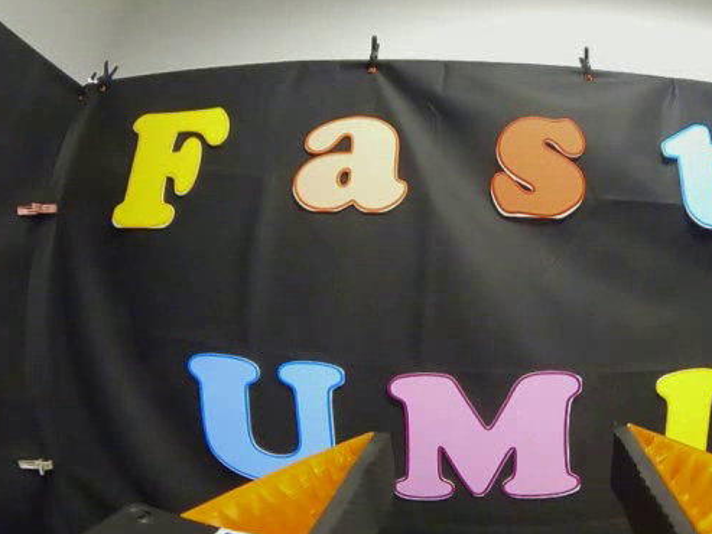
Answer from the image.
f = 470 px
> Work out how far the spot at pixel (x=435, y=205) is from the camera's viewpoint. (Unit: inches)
32.5
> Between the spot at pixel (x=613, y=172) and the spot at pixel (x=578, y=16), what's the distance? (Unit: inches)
34.7
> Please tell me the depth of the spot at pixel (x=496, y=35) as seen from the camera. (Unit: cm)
123.5
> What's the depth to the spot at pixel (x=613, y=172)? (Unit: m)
0.770
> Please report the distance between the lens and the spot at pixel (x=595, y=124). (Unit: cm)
79.2
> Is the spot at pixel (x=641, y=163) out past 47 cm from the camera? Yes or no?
yes
